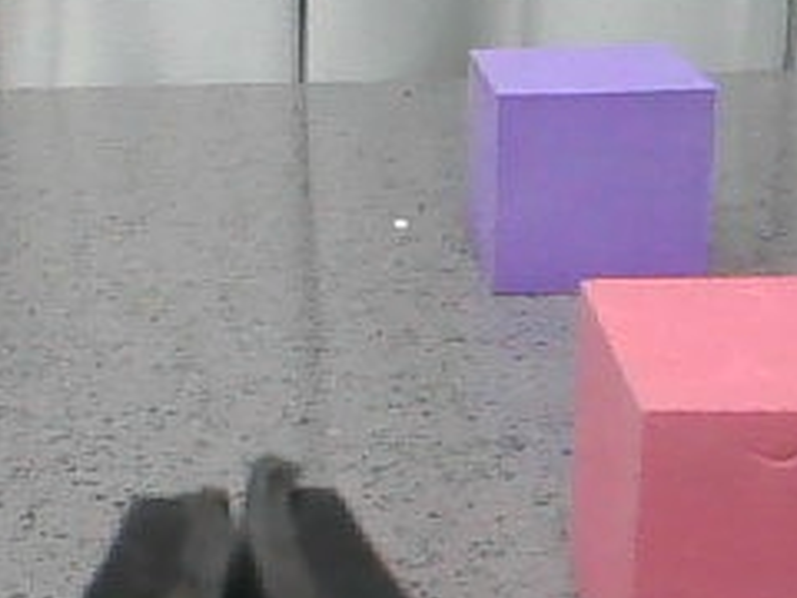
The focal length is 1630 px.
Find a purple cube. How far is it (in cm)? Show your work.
Position in the image: (596, 137)
Endpoints: (474, 171), (713, 164)
Span in pixels = sqrt((713 - 474)^2 + (171 - 164)^2) = 239 px
Real span ≈ 6.6 cm
Depth = focal length * real span / span in pixels = 1630 * 6.6 / 239 = 45.0 cm
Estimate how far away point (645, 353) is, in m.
0.28
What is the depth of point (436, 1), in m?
0.70
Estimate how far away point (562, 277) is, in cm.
46.6
